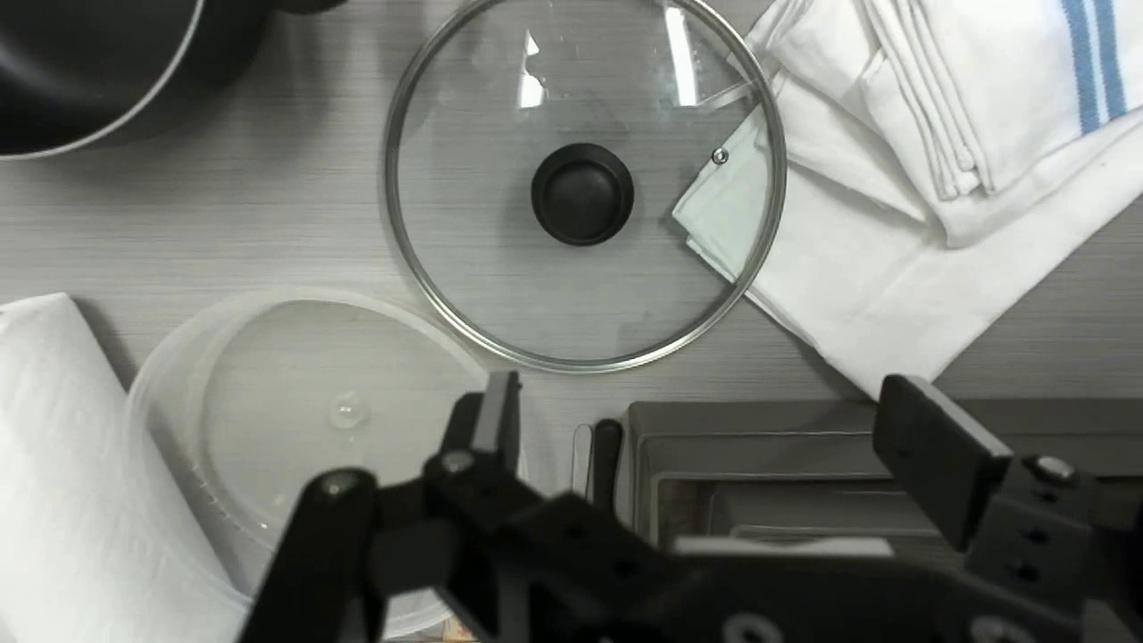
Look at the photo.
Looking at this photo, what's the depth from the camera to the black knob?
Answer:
That's 36.7 centimeters.
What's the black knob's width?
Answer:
Looks like 5.9 centimeters.
